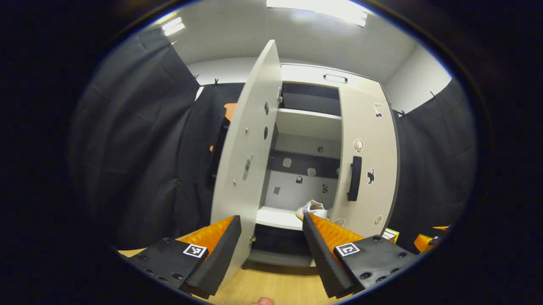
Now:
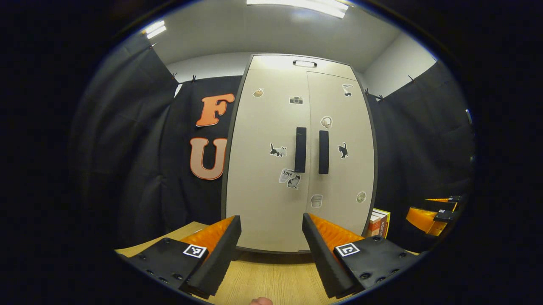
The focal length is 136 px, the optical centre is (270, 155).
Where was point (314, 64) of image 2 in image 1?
[345, 79]
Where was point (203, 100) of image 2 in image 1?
[226, 106]
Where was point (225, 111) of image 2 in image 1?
hidden
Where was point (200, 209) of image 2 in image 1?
hidden
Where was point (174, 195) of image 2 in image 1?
[189, 199]
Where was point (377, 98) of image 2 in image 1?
[399, 114]
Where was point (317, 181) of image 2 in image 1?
[343, 206]
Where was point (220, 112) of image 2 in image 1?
hidden
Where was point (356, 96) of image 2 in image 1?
[386, 117]
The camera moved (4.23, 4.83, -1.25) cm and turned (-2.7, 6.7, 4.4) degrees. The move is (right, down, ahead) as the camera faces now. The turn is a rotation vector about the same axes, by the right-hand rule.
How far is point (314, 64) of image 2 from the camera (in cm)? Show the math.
Match in image 1: (345, 79)
Lens distortion: too large to triangulate
Depth: about 47.4 cm
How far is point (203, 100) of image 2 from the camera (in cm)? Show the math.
Match in image 1: (226, 106)
Lens distortion: too large to triangulate
Depth: about 97.2 cm
